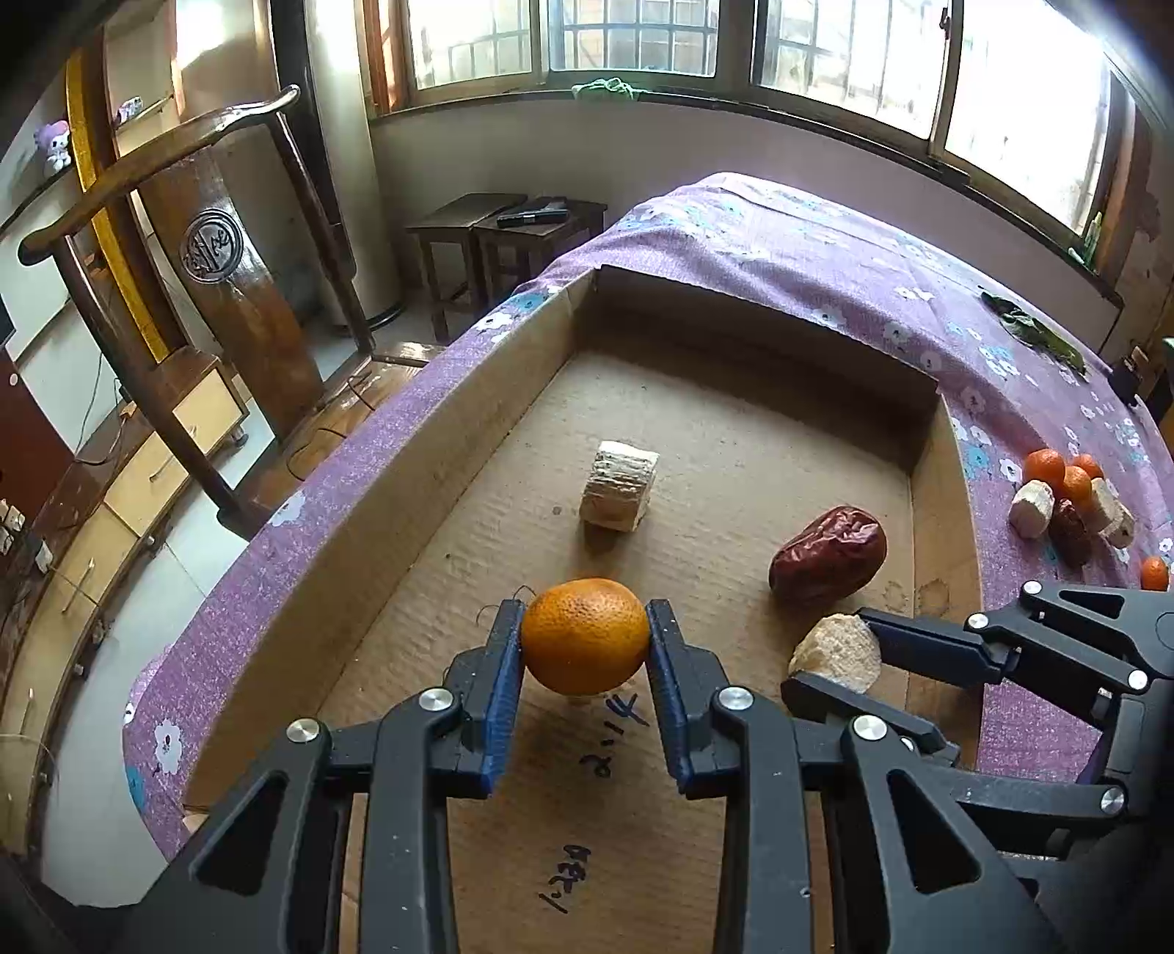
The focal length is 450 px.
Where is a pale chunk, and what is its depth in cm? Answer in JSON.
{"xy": [618, 485], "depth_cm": 14.6}
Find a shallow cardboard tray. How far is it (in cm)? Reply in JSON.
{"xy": [734, 353], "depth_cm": 23.4}
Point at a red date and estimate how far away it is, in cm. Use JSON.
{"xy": [828, 545], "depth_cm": 13.6}
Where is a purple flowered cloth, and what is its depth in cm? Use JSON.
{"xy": [844, 250], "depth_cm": 38.6}
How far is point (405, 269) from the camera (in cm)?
168.7
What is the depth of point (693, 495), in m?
0.178
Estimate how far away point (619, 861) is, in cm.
9.9
